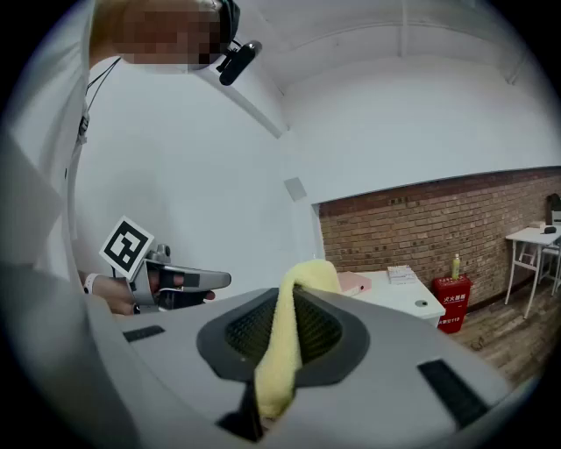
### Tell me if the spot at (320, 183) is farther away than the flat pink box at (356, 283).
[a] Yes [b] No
[a] Yes

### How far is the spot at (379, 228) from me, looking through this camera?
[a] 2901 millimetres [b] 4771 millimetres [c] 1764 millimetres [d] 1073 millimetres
[d] 1073 millimetres

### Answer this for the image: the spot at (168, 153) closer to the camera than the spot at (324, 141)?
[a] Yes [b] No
[a] Yes

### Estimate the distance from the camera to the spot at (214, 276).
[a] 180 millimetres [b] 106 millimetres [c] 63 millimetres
[a] 180 millimetres

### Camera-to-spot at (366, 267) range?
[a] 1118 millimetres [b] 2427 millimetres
[a] 1118 millimetres

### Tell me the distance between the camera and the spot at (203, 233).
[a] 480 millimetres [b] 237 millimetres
[a] 480 millimetres

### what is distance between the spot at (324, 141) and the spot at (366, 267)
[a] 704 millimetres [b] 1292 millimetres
[b] 1292 millimetres

